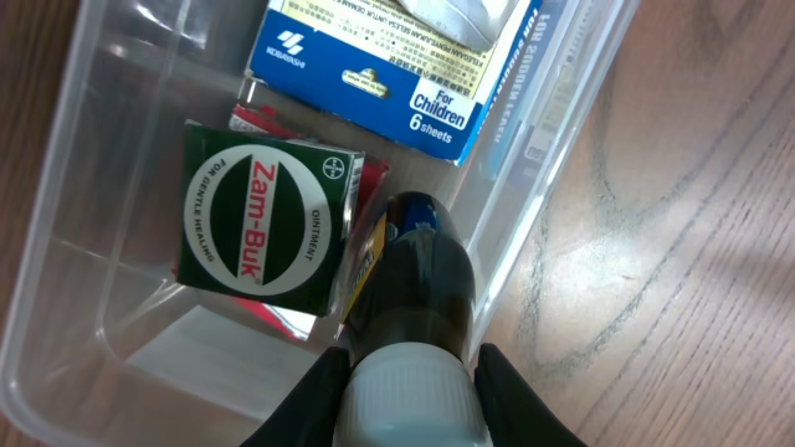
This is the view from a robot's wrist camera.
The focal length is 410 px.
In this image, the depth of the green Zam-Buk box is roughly 0.142 meters.
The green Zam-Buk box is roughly 0.061 meters across.
